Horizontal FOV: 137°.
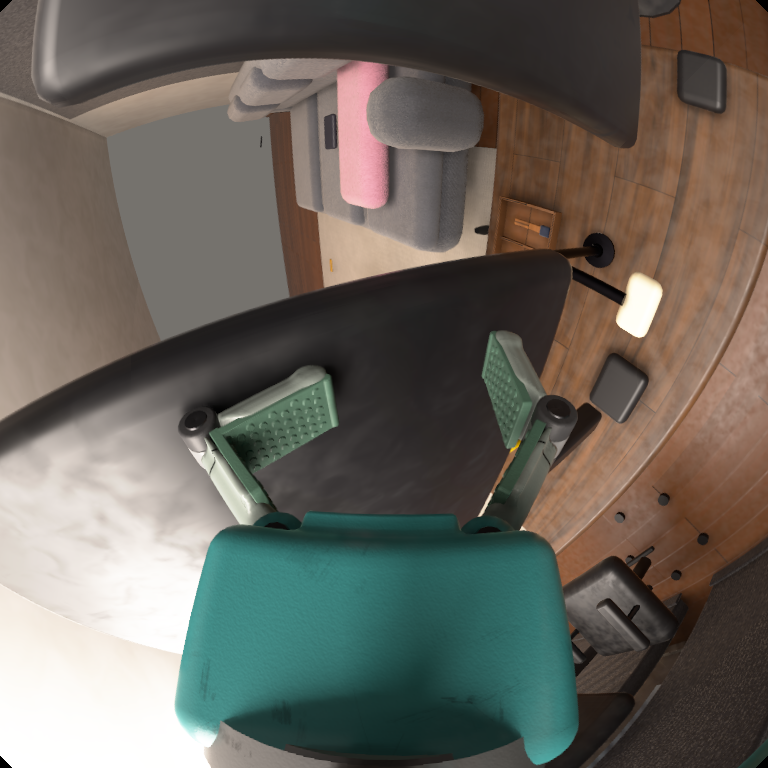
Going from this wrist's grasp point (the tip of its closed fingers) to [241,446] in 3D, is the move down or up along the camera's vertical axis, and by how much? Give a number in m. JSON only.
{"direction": "down", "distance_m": 0.031}

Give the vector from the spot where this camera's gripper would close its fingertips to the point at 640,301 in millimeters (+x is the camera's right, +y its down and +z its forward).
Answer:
(345, -101, 193)

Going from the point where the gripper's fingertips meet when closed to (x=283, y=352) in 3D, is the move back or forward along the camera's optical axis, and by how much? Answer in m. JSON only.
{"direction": "back", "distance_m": 0.029}

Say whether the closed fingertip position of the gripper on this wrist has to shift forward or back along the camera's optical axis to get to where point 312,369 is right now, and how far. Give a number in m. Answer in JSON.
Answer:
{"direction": "back", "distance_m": 0.025}

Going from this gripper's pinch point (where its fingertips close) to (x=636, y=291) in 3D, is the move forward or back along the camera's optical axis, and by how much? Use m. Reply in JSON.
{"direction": "forward", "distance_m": 0.194}

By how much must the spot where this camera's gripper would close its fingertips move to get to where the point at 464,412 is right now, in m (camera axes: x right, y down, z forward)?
(0.048, 0.029, 0.061)

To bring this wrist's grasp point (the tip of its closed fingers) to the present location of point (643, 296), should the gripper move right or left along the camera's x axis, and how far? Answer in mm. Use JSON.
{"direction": "right", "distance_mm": 345}

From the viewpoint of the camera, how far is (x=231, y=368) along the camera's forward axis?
99 mm

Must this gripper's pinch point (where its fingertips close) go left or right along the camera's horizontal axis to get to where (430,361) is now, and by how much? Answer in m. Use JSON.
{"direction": "right", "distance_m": 0.019}

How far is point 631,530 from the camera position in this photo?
139.0 cm

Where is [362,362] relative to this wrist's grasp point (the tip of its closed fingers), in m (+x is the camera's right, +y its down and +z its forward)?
(-0.011, 0.002, -0.009)

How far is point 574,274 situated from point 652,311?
0.427ft

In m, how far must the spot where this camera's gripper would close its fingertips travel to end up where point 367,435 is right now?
0.04

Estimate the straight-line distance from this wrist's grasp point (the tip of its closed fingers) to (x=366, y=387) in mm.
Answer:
16

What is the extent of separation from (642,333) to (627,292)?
0.06m

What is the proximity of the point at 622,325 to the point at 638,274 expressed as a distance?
0.08 metres

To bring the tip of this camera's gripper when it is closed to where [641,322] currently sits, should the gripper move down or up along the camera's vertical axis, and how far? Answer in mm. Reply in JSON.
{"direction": "up", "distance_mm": 74}

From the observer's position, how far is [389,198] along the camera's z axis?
4.815ft

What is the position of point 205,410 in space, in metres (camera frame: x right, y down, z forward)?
(-0.060, 0.009, 0.096)

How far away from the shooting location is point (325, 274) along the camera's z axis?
429.8cm
